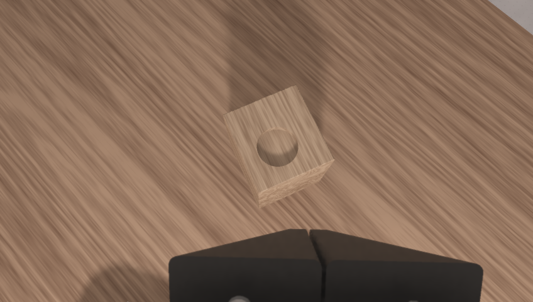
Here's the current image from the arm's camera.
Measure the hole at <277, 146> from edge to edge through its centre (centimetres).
2.9
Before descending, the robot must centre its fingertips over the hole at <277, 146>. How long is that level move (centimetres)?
7.6
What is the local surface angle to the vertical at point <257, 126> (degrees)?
90
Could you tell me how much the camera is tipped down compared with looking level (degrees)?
74
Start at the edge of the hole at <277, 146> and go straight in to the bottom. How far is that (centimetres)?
0.6
